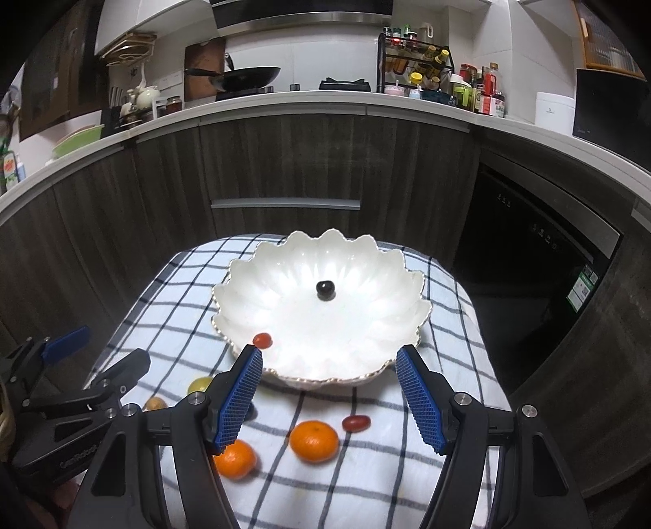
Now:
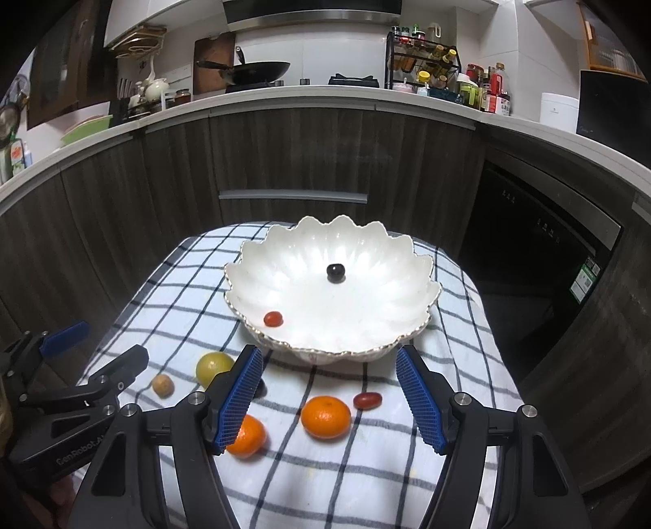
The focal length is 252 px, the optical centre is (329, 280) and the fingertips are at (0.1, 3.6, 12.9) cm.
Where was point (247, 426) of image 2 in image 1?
[237, 451]
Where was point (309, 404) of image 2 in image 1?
[297, 429]
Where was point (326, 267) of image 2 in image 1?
[316, 284]
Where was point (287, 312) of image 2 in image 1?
[276, 333]
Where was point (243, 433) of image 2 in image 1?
[234, 458]
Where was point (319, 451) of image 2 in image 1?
[308, 472]
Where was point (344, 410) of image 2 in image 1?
[332, 435]
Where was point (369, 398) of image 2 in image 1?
[357, 421]
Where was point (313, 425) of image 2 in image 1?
[301, 449]
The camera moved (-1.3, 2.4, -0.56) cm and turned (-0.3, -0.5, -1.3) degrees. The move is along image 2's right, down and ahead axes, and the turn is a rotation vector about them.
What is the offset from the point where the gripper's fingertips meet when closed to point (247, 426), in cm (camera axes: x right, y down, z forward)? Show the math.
Same point in image 1: (237, 451)
Lens distortion: too large to triangulate
Estimated depth ≈ 18.2 cm
Right of the camera ≈ -7.1 cm
Down from the camera ≈ 12.6 cm
Offset = (right, down, depth) - fingertips = (-7.1, 12.6, 18.2) - (0.1, 3.6, 12.9) = (-7.2, 9.0, 5.3) cm
If I closed now, would that point be between the fingertips? no
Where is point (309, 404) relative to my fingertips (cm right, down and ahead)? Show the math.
Same point in image 1: (297, 429)
Lens distortion: too large to triangulate
Estimated depth ≈ 21.2 cm
Right of the camera ≈ -1.9 cm
Down from the camera ≈ 11.5 cm
Offset = (right, down, depth) - fingertips = (-1.9, 11.5, 21.2) - (0.1, 3.6, 12.9) = (-2.0, 7.9, 8.3) cm
If I closed now, would that point be between the fingertips? no
